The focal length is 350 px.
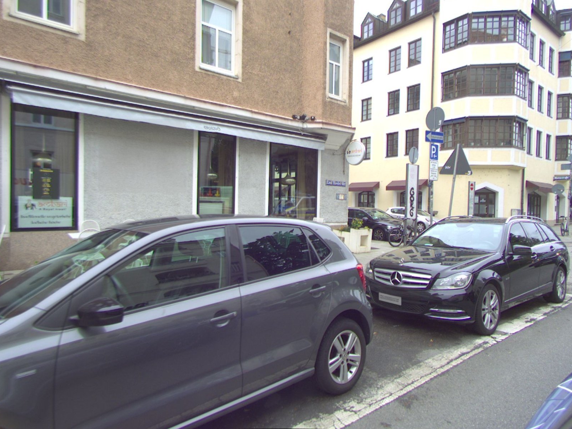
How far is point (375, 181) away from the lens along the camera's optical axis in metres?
28.8

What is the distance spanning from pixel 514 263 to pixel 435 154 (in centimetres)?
2182

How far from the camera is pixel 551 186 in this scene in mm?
25101

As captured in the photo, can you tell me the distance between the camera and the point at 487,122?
2273cm

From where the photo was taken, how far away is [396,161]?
27400 mm

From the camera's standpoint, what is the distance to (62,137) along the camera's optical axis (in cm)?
779

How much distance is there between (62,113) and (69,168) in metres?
1.25

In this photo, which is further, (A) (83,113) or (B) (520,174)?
(B) (520,174)

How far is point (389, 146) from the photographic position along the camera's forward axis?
2826cm

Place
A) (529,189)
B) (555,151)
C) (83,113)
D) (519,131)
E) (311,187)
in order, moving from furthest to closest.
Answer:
1. (555,151)
2. (529,189)
3. (519,131)
4. (311,187)
5. (83,113)

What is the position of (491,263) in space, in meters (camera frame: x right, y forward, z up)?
(2.68, 4.66, -0.61)

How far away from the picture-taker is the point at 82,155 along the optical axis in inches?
295

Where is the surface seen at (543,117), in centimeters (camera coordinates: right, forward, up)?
(1887, 2600, 687)

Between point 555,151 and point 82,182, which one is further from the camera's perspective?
point 555,151

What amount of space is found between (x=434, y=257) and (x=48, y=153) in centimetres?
753

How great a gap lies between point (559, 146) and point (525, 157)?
8073 millimetres

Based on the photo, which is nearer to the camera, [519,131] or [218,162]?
[218,162]

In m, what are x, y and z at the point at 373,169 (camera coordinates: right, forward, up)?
(7.15, 29.19, 3.58)

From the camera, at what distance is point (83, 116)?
747 centimetres

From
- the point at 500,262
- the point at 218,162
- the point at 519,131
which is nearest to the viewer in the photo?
the point at 500,262

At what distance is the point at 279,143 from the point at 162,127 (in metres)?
3.81

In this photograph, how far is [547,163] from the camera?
26.6 m

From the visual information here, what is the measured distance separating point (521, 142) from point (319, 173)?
1832 cm
